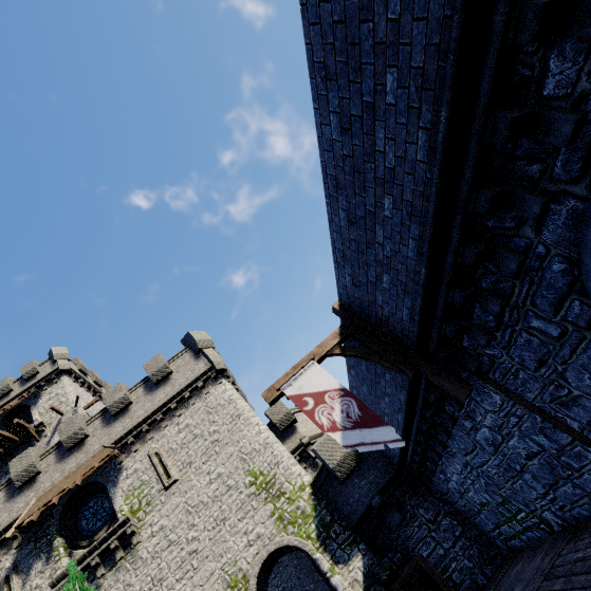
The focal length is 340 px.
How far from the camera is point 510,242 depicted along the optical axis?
5386mm

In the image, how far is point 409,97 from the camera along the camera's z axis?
15.4 ft

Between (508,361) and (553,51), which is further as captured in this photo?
(508,361)

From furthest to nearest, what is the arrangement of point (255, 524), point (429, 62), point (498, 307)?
point (255, 524) > point (498, 307) > point (429, 62)

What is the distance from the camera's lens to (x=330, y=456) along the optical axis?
15.2 m

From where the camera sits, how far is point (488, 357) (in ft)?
23.7

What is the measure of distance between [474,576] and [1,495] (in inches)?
942

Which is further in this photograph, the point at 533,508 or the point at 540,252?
the point at 533,508

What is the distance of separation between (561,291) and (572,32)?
3.27 meters

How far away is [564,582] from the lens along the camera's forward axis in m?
6.60

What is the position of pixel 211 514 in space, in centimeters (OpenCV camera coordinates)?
(-411, 1073, 1595)

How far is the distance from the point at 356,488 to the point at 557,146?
14.8 metres

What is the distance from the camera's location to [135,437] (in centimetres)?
1936

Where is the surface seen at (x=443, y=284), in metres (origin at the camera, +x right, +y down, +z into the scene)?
(2.68, -0.18, 6.35)

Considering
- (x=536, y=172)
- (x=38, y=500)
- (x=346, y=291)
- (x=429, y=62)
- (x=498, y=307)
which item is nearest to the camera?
(x=429, y=62)

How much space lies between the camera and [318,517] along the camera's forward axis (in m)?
15.2

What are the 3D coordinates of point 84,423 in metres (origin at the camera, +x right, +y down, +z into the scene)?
(-13.14, 7.96, 20.02)

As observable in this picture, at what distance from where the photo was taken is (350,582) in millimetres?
13486

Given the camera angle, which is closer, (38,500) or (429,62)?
(429,62)

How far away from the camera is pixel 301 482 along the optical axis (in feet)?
53.6

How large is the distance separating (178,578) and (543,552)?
14239 millimetres

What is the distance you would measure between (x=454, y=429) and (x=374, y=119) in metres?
8.85

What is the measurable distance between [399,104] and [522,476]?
9.35 metres
